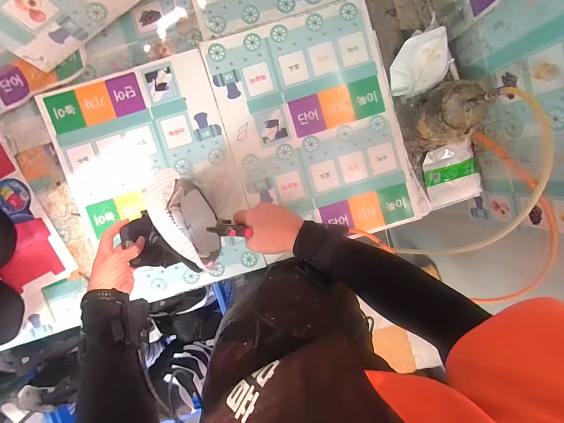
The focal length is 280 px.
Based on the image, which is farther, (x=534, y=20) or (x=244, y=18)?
(x=244, y=18)

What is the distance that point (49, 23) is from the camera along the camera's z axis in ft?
1.799

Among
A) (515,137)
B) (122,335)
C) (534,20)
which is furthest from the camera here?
(515,137)

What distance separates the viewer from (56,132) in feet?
2.130

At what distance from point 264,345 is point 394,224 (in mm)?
433

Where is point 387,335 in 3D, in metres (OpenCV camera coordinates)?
(0.415, 0.488, 1.096)

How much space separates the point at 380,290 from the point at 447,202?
0.904ft

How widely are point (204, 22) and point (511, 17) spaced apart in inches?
24.00

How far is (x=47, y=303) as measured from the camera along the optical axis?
2.308ft

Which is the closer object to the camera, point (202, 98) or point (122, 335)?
point (122, 335)

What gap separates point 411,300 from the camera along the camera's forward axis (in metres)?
0.576

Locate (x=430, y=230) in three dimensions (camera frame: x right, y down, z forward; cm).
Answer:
(49.4, 6.4, 92.9)

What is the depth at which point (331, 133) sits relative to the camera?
0.666m

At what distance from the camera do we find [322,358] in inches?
11.67

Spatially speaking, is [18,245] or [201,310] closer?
[18,245]

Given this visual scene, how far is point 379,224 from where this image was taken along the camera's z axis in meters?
0.671

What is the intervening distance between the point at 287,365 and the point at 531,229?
2.003 ft

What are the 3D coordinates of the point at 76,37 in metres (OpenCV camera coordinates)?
(-0.442, -0.375, 0.599)

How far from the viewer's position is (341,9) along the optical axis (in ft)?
2.092

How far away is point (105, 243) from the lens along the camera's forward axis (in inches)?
20.51

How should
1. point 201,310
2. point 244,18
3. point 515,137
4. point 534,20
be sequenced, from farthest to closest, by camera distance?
1. point 201,310
2. point 244,18
3. point 515,137
4. point 534,20

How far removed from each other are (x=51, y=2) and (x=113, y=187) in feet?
1.197

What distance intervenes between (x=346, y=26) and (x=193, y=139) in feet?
1.444
